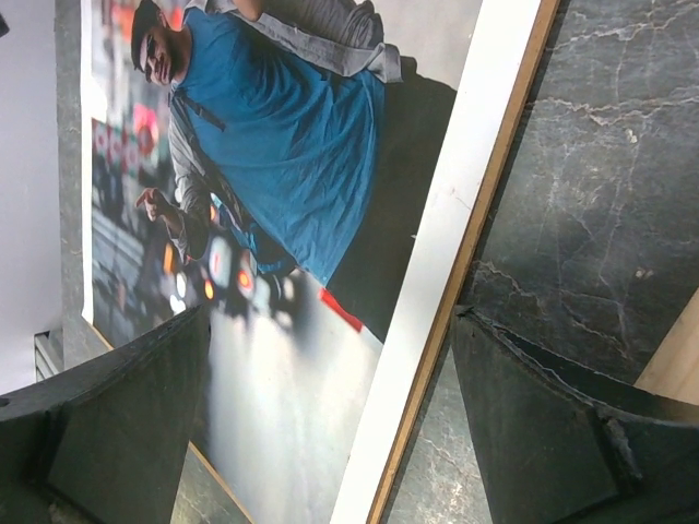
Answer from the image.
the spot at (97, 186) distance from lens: 0.327 metres
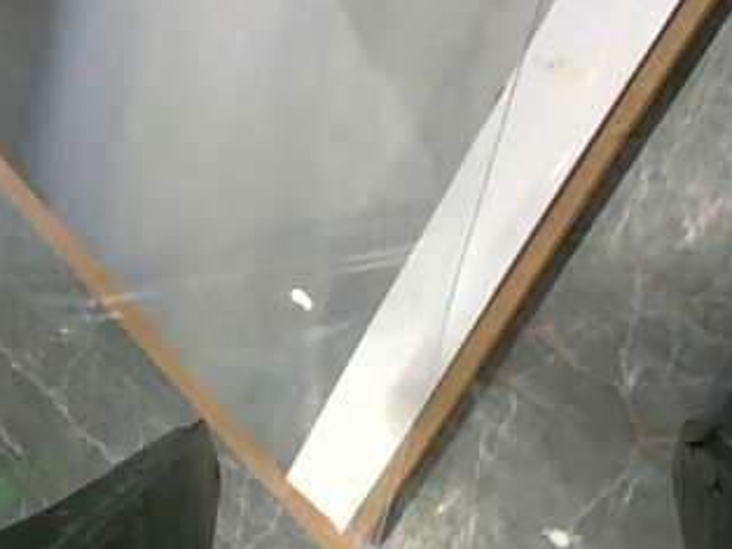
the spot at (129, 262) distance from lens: 0.225 metres
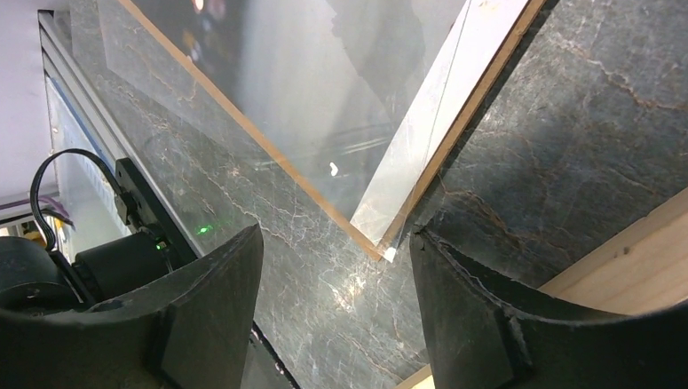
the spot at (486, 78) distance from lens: 0.120 metres
